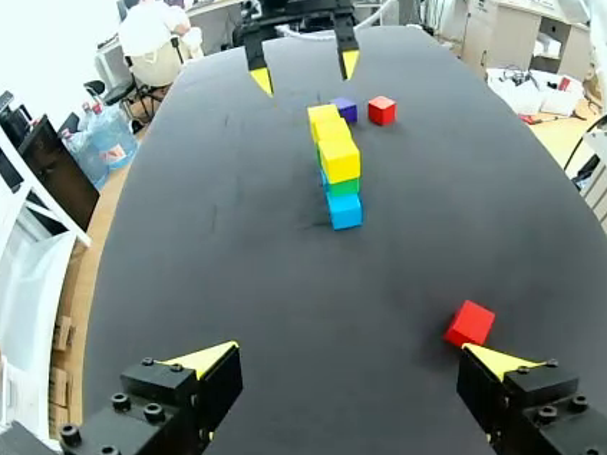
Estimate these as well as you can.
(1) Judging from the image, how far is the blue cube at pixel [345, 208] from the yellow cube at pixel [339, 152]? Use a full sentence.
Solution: The vector from the blue cube at pixel [345, 208] to the yellow cube at pixel [339, 152] has a length of 0.062m.
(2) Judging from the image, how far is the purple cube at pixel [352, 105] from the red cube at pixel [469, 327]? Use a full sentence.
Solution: The vector from the purple cube at pixel [352, 105] to the red cube at pixel [469, 327] has a length of 0.336m.
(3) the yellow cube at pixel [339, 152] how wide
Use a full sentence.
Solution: The yellow cube at pixel [339, 152] is approximately 0.034m in width.
